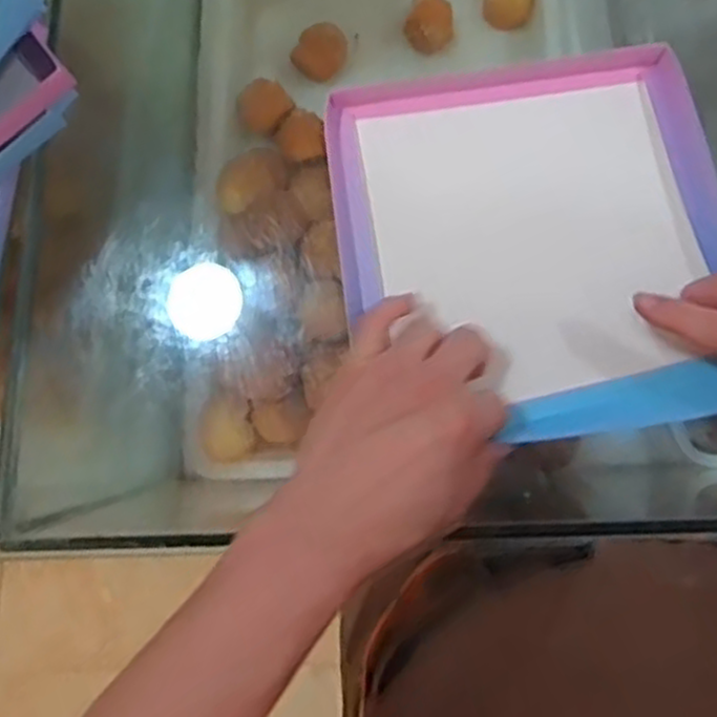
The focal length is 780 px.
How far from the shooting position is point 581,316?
1.630 feet

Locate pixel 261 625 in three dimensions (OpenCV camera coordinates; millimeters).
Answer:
(-41, 110, 380)

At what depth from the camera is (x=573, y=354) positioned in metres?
0.495

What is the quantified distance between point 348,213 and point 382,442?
15.5 cm

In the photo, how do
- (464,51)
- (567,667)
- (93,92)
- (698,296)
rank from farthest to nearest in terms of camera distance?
(464,51) > (93,92) > (698,296) > (567,667)

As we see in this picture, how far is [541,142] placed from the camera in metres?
0.493

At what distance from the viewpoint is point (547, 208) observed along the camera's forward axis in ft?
1.633

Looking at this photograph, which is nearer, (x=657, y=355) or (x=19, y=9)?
(x=19, y=9)

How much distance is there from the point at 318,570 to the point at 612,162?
303mm

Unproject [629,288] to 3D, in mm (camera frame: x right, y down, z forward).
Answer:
(174, -48, 491)

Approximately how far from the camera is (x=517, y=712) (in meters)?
0.339

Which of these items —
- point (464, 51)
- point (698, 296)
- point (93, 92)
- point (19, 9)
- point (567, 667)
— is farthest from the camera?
point (464, 51)

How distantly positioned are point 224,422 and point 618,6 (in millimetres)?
610

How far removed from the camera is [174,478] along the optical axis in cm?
84.4

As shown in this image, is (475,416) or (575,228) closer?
(475,416)

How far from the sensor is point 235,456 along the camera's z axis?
2.491ft

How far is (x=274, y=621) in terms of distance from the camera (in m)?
0.381

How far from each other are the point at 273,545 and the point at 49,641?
1300 mm

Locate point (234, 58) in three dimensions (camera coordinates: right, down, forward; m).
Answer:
(-0.137, -0.335, 0.816)

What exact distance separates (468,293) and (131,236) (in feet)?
1.486

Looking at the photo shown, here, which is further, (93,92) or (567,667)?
(93,92)

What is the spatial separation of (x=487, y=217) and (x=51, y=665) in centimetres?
133.4

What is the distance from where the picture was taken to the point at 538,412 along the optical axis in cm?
47.8
